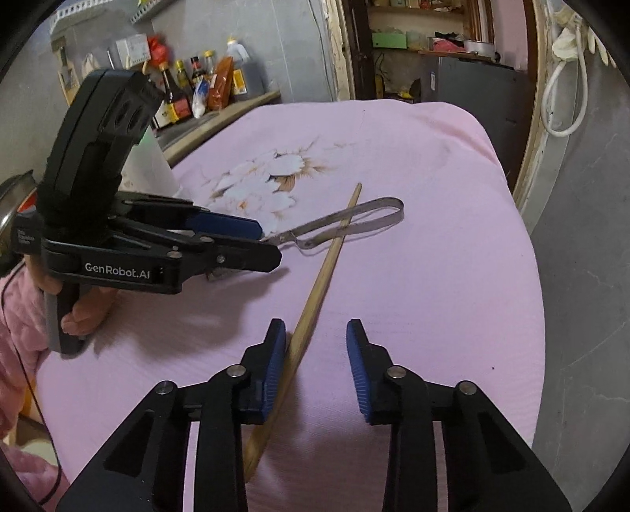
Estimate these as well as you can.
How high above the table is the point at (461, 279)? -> Relative to the table, the height of the point at (461, 279) is 0.0 cm.
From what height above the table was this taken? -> The lens's height over the table is 12.0 cm.
